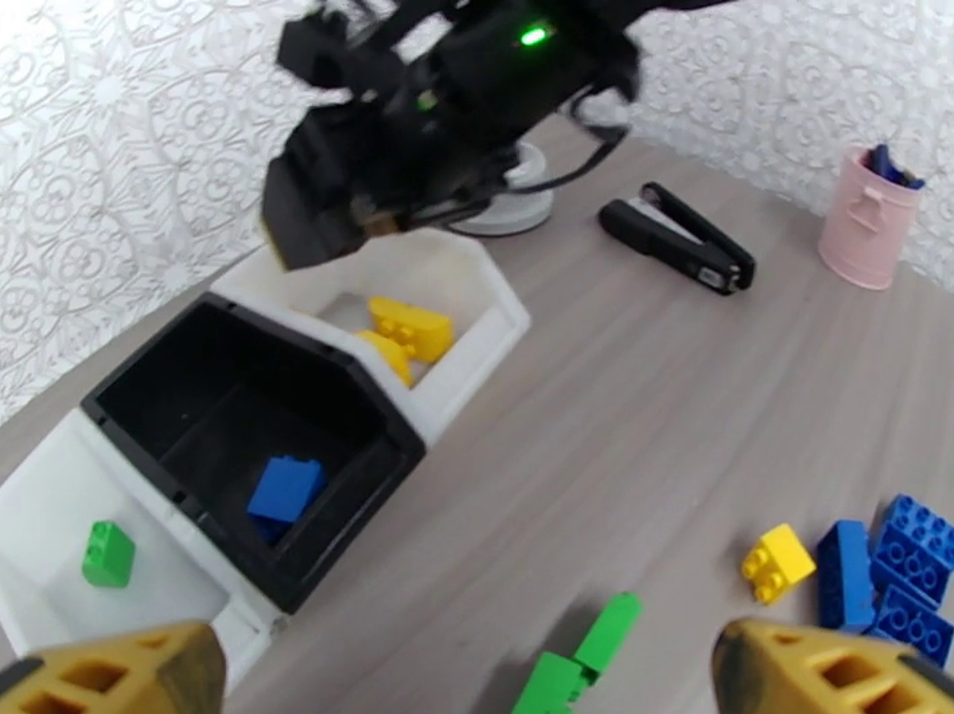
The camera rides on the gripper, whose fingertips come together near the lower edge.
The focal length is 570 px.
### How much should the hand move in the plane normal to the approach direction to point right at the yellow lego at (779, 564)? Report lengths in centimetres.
right: 16.0 centimetres, then down: 10.2 centimetres

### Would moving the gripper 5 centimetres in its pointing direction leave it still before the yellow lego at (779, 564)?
yes

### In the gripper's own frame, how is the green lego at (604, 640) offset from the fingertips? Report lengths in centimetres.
right: 6.4 centimetres, then down: 12.0 centimetres, then forward: 9.3 centimetres

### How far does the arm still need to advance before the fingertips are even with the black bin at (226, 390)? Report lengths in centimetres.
28.4 centimetres

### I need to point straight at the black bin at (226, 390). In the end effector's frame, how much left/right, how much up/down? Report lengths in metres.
left: 0.168 metres, then down: 0.092 metres

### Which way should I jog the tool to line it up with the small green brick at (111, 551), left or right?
left

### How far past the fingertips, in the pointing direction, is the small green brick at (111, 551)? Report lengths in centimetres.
14.6 centimetres

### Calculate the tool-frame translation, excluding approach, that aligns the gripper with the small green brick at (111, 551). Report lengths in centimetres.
left: 21.1 centimetres, then down: 13.0 centimetres

